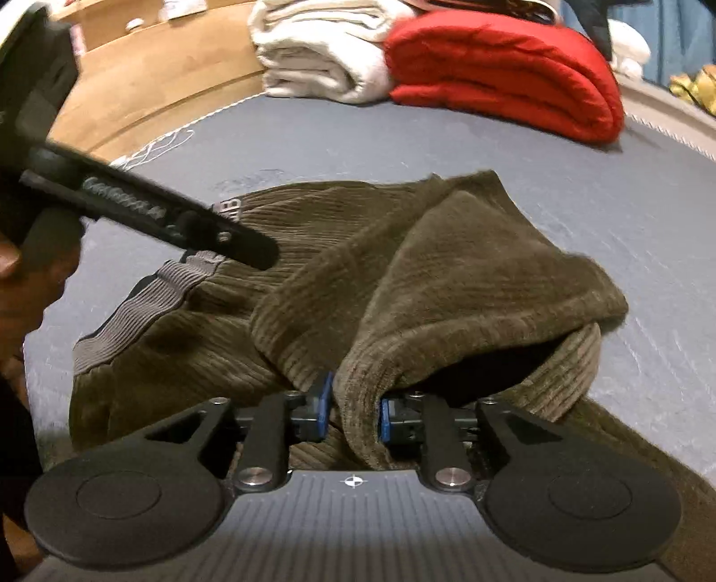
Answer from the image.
Input: Looking at this photo, is pixel <326, 56> or pixel <261, 187> farther from where the picture was taken?
Output: pixel <326, 56>
Input: Guess how far pixel <322, 51> is from the lens. Measure in cm.
Output: 67.1
Input: Which one is farther, camera-wise: pixel <578, 86> or pixel <504, 420>?
Output: pixel <578, 86>
Input: Which of the two, pixel <643, 295> or pixel <392, 76>, is further from the camera?
Output: pixel <392, 76>
Input: Next, the distance between pixel <578, 86> and pixel <261, 187>. Measure in cm.
Output: 57.6
Input: Could you tell me how far apart pixel <643, 295> and pixel <322, 51> really are (cm)?
Output: 85.2
